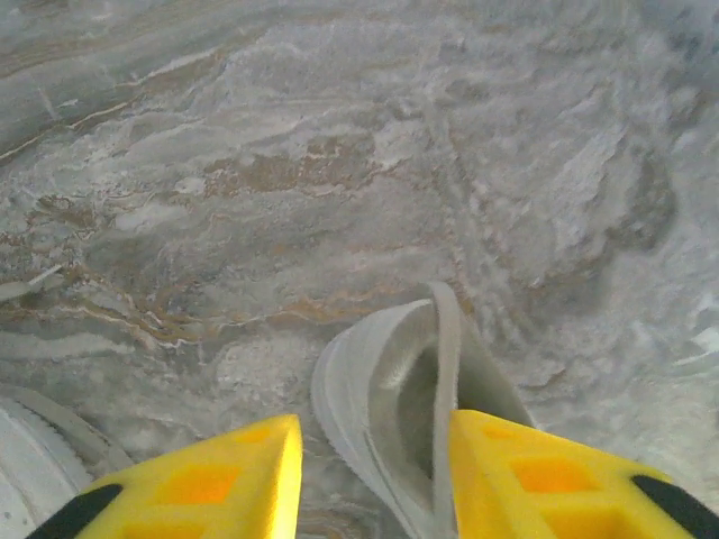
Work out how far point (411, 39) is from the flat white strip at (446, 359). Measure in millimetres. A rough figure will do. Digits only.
298

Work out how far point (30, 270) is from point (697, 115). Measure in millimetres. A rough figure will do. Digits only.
566

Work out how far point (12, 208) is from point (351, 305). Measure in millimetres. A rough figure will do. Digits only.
196

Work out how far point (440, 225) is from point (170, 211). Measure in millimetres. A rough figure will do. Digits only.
177

